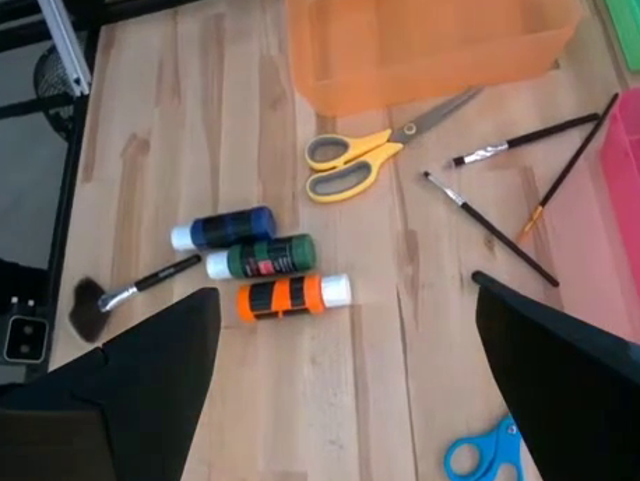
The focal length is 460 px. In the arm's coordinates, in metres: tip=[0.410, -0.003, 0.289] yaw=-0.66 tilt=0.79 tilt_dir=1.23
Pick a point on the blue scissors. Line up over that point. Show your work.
Blue scissors: pixel (496, 445)
Spot straight below the gripper: (436, 383)
Offset right in the picture ≈ 0.041 m
Offset up in the picture ≈ -0.046 m
Picture right, in the arm's axes = (cos(yaw), sin(yaw)) = (cos(-0.66), sin(-0.66)) = (0.790, -0.613)
Picture up, in the arm's axes = (-sin(yaw), cos(yaw)) = (0.613, 0.790)
Move = offset right · picture right + offset up · picture up = 0.041 · (0.790, -0.613) + (-0.046) · (0.613, 0.790) = (0.004, -0.061) m
New position = tip + move = (0.410, -0.003) + (0.004, -0.061) = (0.414, -0.064) m
Length of the move = √(0.004² + (-0.061)²) = 0.061 m
Lined up before moving (within 0.02 m)? 0.061 ≥ 0.02, so no
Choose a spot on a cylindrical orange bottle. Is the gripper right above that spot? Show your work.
Cylindrical orange bottle: pixel (313, 292)
Spot straight below the gripper: (436, 383)
Offset right in the picture ≈ -0.094 m
Offset up in the picture ≈ 0.074 m
Picture right, in the arm's axes = (cos(yaw), sin(yaw)) = (cos(-0.66), sin(-0.66)) = (0.790, -0.613)
Picture up, in the arm's axes = (-sin(yaw), cos(yaw)) = (0.613, 0.790)
Move = offset right · picture right + offset up · picture up = -0.094 · (0.790, -0.613) + 0.074 · (0.613, 0.790) = (-0.029, 0.116) m
New position = tip + move = (0.410, -0.003) + (-0.029, 0.116) = (0.381, 0.113) m
Length of the move = √((-0.029)² + 0.116²) = 0.120 m
Lined up (within 0.02 m)? 0.120 ≥ 0.02, so no
